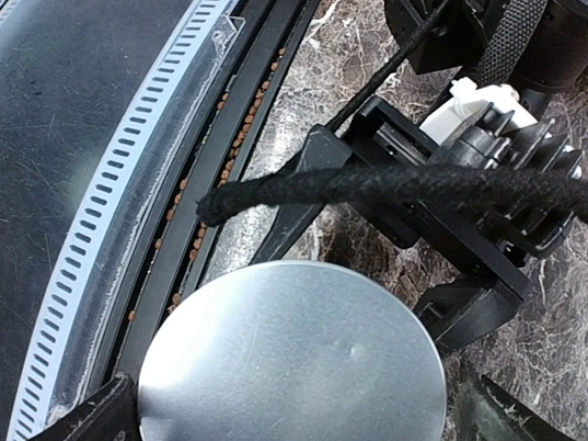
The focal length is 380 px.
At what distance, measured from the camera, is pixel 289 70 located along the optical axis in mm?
300

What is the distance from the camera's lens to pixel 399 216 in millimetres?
177

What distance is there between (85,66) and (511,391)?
47.3 cm

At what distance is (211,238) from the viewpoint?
26.4 centimetres

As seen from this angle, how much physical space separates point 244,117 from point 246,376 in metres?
0.239

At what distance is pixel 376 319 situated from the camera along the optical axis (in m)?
0.094

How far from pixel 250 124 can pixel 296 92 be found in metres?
0.046

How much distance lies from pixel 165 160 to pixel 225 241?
0.276ft

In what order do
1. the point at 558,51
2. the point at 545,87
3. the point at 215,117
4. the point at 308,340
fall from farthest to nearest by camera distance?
1. the point at 215,117
2. the point at 545,87
3. the point at 558,51
4. the point at 308,340

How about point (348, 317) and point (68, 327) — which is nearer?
point (348, 317)

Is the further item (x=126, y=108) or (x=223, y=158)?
(x=126, y=108)

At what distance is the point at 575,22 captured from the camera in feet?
0.336

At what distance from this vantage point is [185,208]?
27.3 centimetres

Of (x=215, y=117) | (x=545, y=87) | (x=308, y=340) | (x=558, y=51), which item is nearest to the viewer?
(x=308, y=340)

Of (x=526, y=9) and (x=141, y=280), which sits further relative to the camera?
(x=141, y=280)

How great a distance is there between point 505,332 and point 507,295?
11.5cm

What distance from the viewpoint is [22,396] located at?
0.773 ft

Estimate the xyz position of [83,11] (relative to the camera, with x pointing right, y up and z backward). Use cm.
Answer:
(-25.5, 24.9, -35.6)

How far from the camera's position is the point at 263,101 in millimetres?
293

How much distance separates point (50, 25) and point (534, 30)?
0.498 metres

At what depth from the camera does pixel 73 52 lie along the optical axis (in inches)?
13.18

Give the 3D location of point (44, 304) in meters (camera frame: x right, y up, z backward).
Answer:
(-0.206, -0.070, -0.258)

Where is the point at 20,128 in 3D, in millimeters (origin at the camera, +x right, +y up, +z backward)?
(-287, 93, -312)
